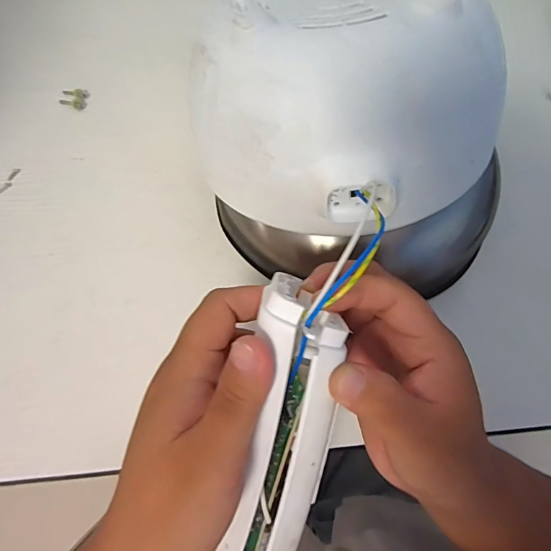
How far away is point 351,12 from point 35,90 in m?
0.362

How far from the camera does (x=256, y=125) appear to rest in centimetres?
23.1

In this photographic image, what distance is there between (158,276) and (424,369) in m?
0.231

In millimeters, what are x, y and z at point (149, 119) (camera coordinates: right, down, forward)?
(-127, -159, 398)

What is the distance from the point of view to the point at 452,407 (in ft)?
0.604

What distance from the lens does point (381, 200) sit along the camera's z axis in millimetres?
241

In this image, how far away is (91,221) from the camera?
0.361 meters

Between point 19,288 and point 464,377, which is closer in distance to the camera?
point 464,377

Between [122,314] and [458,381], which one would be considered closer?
[458,381]

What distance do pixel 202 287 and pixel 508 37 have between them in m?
0.423

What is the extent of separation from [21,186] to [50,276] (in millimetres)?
108

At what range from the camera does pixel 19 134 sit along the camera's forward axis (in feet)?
1.314

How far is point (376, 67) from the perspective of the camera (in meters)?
0.204

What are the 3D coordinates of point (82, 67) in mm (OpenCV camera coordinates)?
(-211, -228, 427)

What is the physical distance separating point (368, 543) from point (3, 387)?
0.291m

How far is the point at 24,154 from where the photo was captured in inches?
15.43

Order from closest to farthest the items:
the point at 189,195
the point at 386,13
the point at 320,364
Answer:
the point at 320,364, the point at 386,13, the point at 189,195

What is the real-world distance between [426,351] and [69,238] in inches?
12.05

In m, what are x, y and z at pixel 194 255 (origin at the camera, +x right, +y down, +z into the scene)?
(-0.069, -0.018, 0.347)

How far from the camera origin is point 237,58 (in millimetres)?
223

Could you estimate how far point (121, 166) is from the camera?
0.383 m

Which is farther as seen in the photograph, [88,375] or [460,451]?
[88,375]

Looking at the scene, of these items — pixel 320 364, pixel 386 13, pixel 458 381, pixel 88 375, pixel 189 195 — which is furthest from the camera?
pixel 189 195
